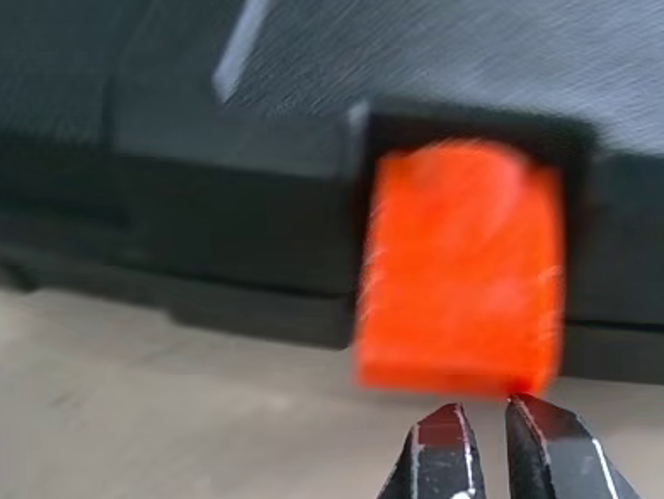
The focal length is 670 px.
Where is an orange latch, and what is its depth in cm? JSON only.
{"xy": [460, 263], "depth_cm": 9.7}
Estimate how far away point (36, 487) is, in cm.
12.5
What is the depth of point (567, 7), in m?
0.110
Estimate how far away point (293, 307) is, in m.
0.126
